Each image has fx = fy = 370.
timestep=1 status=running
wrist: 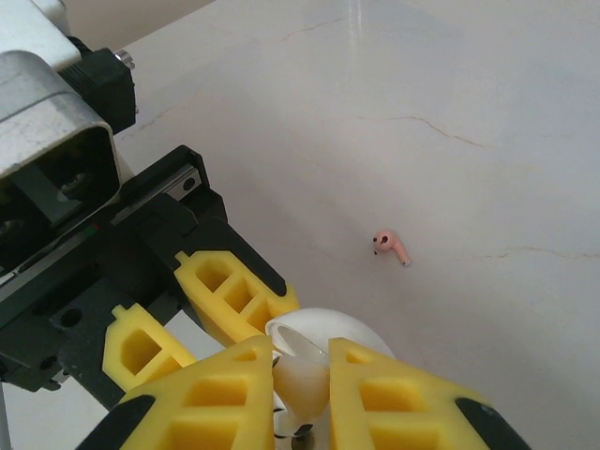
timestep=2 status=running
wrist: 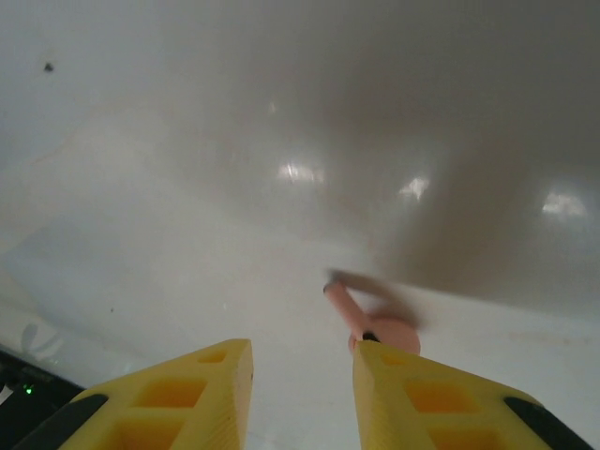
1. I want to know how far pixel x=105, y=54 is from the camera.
94 millimetres
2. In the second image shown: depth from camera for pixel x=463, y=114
69 millimetres
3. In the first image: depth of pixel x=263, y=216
317 millimetres
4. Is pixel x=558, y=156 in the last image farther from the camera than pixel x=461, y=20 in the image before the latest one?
no
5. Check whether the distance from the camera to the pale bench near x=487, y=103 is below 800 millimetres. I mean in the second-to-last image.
yes
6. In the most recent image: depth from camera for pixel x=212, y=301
148 millimetres
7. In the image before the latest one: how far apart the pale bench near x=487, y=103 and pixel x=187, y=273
336 millimetres
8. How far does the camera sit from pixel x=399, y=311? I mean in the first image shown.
252 millimetres
